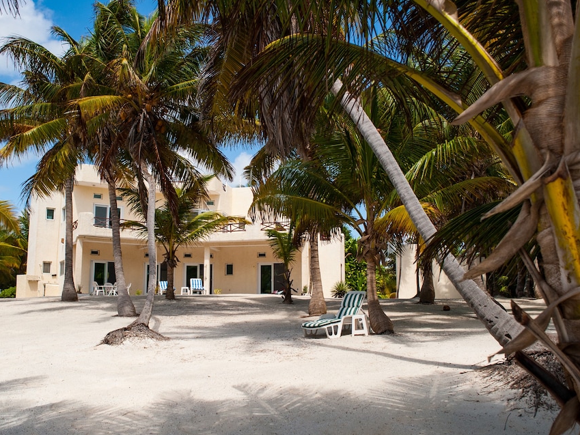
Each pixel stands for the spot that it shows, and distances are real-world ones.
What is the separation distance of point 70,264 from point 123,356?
1127 centimetres

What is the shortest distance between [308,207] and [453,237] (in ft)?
22.6

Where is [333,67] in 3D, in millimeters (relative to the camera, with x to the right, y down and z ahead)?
(296, -1052, 3615)

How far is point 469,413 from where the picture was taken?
5.06 meters

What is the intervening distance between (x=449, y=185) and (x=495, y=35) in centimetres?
706

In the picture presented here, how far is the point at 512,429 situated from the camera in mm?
4621

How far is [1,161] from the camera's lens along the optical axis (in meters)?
14.8

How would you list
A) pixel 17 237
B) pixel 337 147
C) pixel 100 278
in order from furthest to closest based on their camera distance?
pixel 17 237
pixel 100 278
pixel 337 147

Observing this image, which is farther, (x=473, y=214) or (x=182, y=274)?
(x=182, y=274)

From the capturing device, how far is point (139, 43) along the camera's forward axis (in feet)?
43.3

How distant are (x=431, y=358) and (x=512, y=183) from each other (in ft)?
15.0

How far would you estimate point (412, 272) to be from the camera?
2375 centimetres

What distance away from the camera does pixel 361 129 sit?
21.0 ft

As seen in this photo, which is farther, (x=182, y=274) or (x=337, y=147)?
(x=182, y=274)

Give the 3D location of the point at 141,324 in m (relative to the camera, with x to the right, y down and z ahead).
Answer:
(-3.00, 2.17, 10.01)

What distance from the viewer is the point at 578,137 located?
2.28 metres

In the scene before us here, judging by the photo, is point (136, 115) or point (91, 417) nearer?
point (91, 417)

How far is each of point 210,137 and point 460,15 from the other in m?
10.3

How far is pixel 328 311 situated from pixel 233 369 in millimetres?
7626

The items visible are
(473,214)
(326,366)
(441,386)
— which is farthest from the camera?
(326,366)

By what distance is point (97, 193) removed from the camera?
26846 millimetres

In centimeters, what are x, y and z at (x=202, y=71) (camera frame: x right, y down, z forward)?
(-188, -312, 1082)

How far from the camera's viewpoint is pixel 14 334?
35.3 feet
